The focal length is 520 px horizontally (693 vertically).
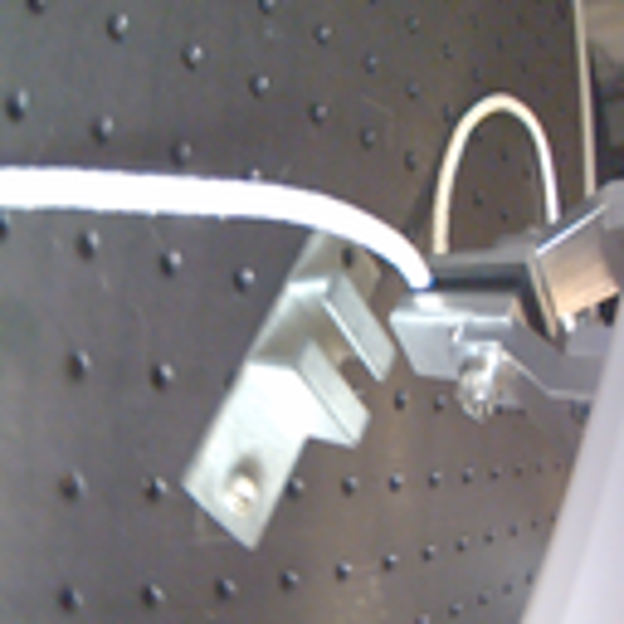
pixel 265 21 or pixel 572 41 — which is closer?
pixel 265 21

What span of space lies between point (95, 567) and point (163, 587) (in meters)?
0.022

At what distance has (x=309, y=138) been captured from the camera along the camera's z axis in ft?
0.582

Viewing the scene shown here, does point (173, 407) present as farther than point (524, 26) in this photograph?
No

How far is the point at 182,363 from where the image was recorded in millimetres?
149

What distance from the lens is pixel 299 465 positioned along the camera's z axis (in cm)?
17.3

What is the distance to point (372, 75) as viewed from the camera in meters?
0.197

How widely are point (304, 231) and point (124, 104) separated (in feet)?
0.223

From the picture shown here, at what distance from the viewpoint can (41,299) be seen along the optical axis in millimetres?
125

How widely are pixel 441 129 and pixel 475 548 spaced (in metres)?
0.149

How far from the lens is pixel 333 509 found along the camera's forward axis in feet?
0.596

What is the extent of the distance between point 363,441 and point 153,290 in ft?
0.293

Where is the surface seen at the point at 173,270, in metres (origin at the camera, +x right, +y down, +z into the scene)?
(-0.039, -0.010, 0.147)

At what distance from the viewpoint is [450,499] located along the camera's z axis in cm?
22.2

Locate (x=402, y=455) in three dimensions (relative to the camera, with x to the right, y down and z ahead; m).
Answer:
(0.037, 0.042, 0.203)

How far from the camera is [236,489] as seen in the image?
15.1 cm

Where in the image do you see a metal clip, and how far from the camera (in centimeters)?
[299,397], 15.0 centimeters

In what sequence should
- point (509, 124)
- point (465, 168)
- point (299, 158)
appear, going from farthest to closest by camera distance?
point (509, 124) > point (465, 168) > point (299, 158)
